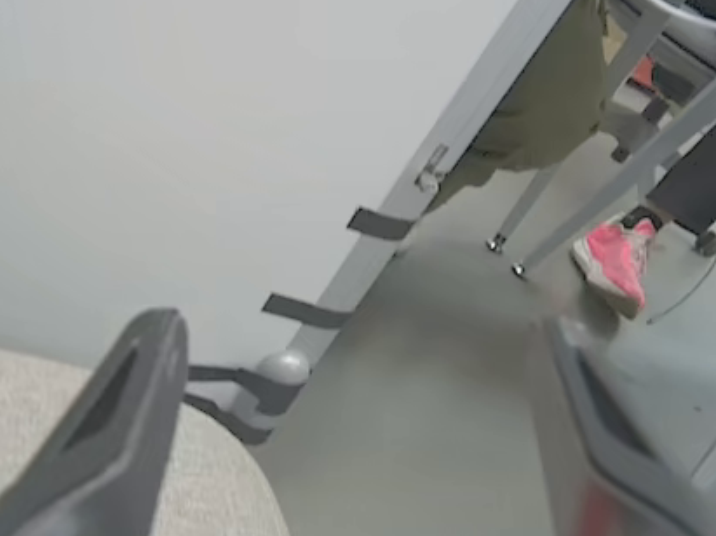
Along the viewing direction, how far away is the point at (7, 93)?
48.5 cm
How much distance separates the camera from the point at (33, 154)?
51.3 cm
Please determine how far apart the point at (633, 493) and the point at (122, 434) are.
5.0 cm
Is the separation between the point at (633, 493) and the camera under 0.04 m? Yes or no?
no
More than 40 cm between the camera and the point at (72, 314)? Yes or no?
yes
